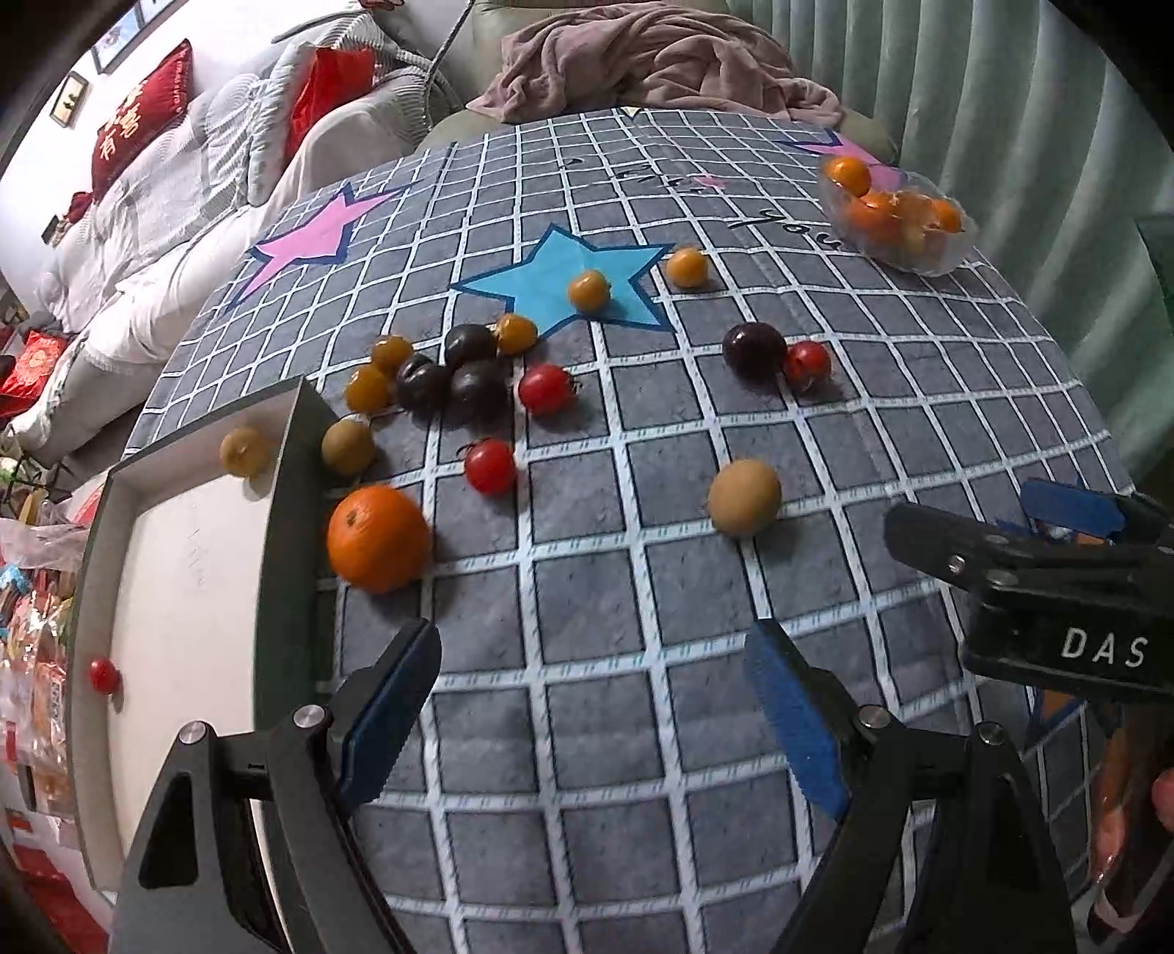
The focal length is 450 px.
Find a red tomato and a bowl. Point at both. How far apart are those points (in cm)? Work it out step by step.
Red tomato: at (491, 465), depth ≈ 16.1 cm
Bowl: at (899, 220), depth ≈ 18.2 cm
Gap across the image ≈ 26.6 cm
Depth gap = 18.2 − 16.1 = 2.1 cm
Distance = √(gap across the image² + depth gap²) = √(26.6² + 2.1²) = 26.7 cm
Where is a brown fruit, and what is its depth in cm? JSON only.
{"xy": [348, 447], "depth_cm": 17.0}
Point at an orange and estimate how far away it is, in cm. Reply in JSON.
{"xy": [378, 539], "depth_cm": 13.7}
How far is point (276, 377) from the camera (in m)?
0.229
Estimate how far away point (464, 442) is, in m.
0.185
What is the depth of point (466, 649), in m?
0.144
